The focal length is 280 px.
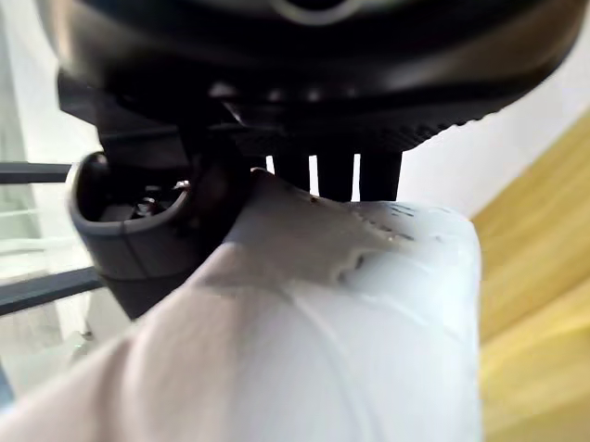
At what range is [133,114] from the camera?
51 millimetres

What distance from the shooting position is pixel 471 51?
1.65 inches

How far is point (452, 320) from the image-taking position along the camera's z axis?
0.186 ft

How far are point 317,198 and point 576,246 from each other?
0.478 feet

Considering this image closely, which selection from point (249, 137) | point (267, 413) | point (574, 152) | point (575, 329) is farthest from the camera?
point (574, 152)

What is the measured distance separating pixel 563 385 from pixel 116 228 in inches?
8.13

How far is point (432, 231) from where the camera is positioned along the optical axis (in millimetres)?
79

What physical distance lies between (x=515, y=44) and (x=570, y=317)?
0.160m

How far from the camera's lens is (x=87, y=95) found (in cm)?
4.9

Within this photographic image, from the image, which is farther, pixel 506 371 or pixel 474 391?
pixel 506 371

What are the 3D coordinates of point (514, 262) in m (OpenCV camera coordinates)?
(0.120, 0.023, 0.149)

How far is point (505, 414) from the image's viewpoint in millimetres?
152

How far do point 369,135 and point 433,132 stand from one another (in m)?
0.015

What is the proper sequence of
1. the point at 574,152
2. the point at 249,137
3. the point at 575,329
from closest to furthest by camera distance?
the point at 249,137 < the point at 575,329 < the point at 574,152

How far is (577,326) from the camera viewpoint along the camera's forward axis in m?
0.135

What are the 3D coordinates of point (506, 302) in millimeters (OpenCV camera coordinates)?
(118, 46, 153)

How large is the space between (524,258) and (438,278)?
12.1 centimetres

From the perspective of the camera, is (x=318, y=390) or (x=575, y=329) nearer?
(x=318, y=390)

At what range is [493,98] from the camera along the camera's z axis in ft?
0.175

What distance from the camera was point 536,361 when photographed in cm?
14.6

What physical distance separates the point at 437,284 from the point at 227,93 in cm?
5.9

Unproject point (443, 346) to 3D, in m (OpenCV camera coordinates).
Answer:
(0.028, 0.023, 0.051)

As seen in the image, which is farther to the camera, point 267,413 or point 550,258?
point 550,258
